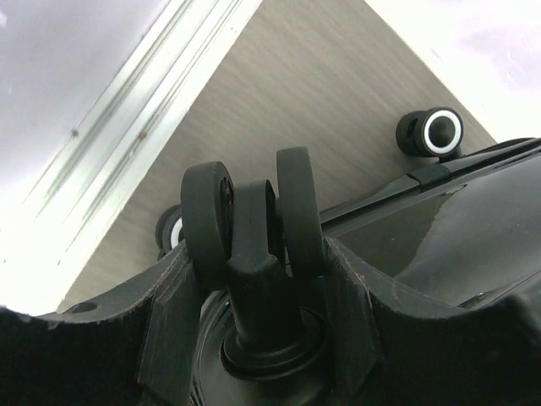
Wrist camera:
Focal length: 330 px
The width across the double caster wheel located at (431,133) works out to seven centimetres.
